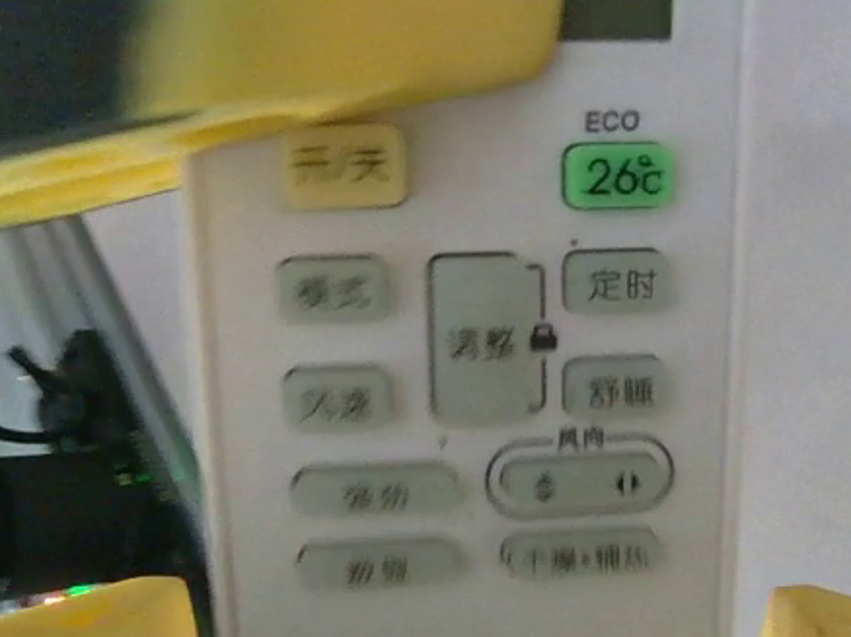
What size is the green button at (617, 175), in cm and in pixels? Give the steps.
Physical size: about 1.0 cm
Edges: (561, 175), (672, 175)
Size in pixels = 672 - 561 = 111 px
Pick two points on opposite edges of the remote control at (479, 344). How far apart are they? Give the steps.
Physical size: about 4.8 cm
Edges: (199, 344), (727, 344)
Size in pixels = 727 - 199 = 528 px
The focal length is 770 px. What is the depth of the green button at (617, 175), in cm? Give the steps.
Depth = focal length * physical size / size in pixels = 770 * 1.0 / 111 = 6.9 cm
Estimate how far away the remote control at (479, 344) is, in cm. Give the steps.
Depth = focal length * physical size / size in pixels = 770 * 4.8 / 528 = 7.0 cm
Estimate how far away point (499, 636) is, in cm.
7.5
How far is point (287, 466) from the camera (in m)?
0.07
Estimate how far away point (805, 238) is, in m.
0.19
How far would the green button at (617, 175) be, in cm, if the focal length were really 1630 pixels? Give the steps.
Depth = focal length * physical size / size in pixels = 1630 * 1.0 / 111 = 14.7 cm
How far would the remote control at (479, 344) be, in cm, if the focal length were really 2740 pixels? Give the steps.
Depth = focal length * physical size / size in pixels = 2740 * 4.8 / 528 = 24.9 cm
